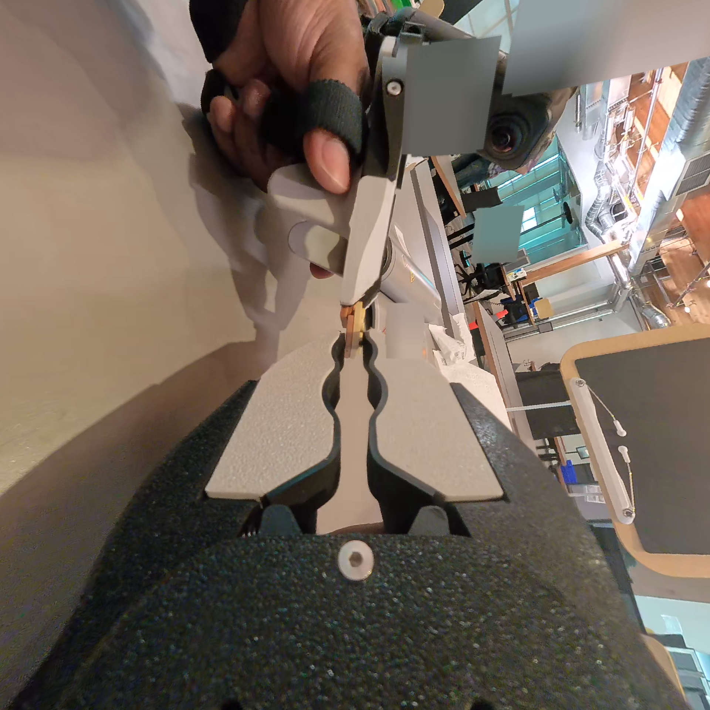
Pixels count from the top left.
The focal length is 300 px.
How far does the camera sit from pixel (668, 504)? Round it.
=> ~16 in
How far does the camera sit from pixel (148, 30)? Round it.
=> ~7 in
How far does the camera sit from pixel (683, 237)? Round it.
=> ~196 in
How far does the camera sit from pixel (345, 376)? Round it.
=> ~9 in
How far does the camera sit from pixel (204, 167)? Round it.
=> ~7 in
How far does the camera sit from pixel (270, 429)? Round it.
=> ~3 in
